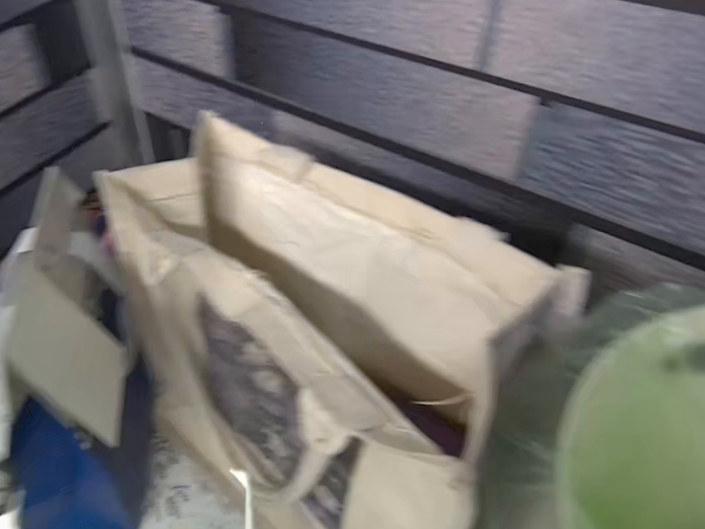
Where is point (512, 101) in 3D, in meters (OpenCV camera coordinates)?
(0.132, -0.132, 0.523)

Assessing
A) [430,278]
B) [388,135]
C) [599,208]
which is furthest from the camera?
[388,135]

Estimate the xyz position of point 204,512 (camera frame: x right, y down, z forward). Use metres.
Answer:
(-0.146, 0.228, 0.530)

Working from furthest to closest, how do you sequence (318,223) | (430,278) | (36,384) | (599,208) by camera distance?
(599,208), (318,223), (430,278), (36,384)

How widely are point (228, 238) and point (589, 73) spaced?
0.318 metres

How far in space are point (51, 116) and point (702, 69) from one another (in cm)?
71.0

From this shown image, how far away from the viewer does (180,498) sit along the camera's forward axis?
1.761ft

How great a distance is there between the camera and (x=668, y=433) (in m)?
0.368

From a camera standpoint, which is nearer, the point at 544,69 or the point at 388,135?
the point at 544,69

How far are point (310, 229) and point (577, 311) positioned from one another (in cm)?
21.2

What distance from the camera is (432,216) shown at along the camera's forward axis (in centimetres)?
44.5

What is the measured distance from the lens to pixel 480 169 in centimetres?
57.3

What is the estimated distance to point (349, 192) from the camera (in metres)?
0.479

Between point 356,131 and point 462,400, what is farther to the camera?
point 356,131

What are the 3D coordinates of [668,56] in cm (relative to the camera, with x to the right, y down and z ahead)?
(21.7, -13.8, 45.3)

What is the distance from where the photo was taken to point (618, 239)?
544 millimetres

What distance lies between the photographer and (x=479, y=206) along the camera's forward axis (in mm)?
597

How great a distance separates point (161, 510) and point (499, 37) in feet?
1.661

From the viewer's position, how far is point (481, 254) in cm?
40.3

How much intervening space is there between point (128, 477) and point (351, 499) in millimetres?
212

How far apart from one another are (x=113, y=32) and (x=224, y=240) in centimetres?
40.6

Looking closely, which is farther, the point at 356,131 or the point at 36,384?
the point at 356,131

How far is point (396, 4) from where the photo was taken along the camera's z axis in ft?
1.718
